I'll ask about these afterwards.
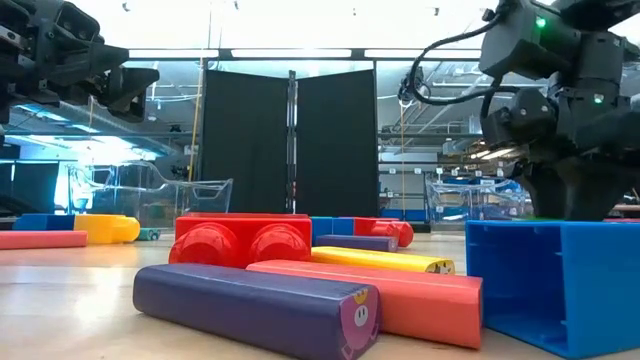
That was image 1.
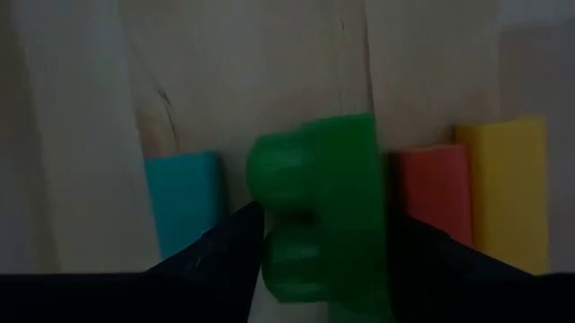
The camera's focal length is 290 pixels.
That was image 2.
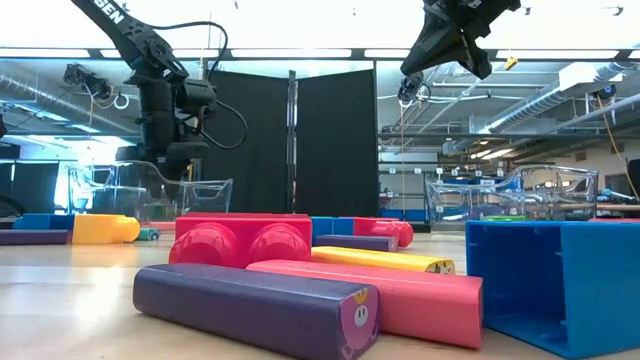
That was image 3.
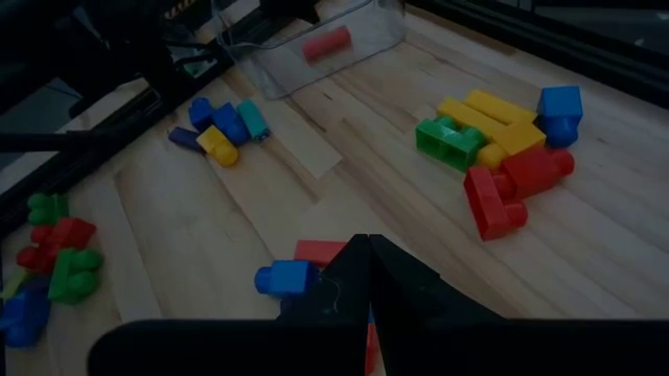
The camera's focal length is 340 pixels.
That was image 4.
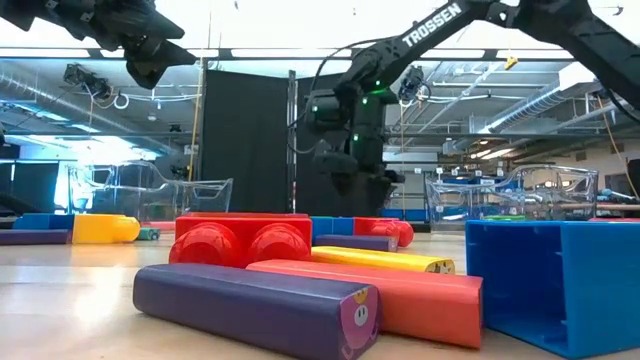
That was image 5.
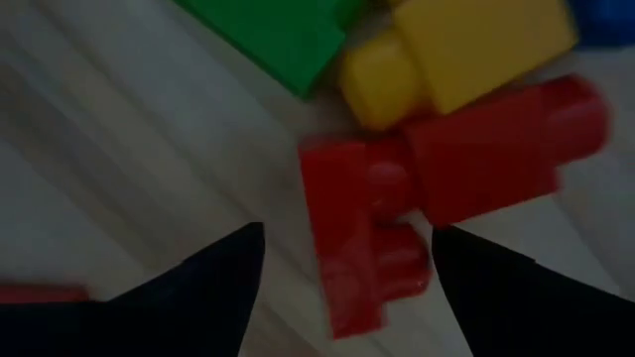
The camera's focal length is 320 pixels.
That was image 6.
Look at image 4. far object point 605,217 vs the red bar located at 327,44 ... the red bar located at 327,44
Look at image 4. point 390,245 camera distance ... 9.5 cm
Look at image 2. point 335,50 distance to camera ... 11.0 cm
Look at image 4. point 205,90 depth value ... 57.0 cm
